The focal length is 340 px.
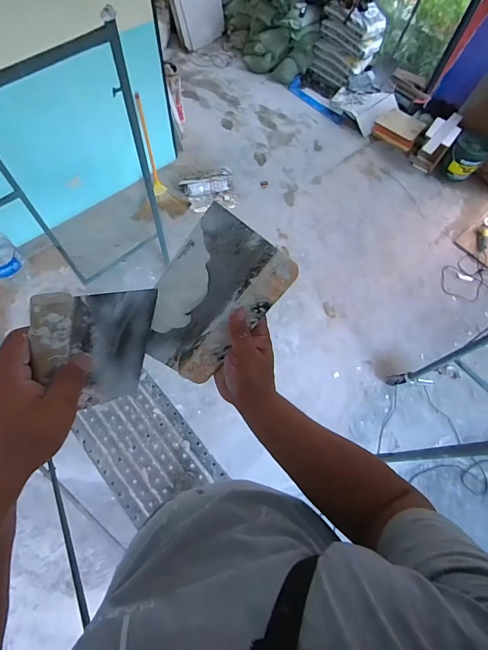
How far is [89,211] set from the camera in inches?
98.10

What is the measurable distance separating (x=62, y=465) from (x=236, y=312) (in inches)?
82.78

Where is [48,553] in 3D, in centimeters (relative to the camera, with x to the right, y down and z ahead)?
(-103.6, 120.8, 183.8)

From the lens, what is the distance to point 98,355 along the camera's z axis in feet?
1.147

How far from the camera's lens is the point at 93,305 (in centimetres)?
31.1

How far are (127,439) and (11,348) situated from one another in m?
1.217

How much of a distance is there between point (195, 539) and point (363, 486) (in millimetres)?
203

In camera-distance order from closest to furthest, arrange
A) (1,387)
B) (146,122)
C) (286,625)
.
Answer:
(286,625) → (1,387) → (146,122)

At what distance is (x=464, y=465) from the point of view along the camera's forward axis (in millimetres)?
2110

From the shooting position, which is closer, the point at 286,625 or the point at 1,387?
the point at 286,625

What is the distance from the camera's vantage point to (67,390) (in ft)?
0.982

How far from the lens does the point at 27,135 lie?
1942 mm

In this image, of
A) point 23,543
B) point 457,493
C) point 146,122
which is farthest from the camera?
point 146,122

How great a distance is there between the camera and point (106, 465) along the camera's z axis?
1.345 m

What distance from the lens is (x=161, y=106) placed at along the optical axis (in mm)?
2450

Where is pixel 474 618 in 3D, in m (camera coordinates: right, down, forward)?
(0.145, 0.186, 0.227)

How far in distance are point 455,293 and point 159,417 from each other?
2286mm

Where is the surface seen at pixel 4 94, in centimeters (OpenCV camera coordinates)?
(-125.7, -120.8, 173.7)

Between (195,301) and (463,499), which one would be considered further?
(463,499)

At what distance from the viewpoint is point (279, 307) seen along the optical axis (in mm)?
2639

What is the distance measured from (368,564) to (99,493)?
2140mm

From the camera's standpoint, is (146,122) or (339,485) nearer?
(339,485)

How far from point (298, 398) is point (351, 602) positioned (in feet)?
6.782
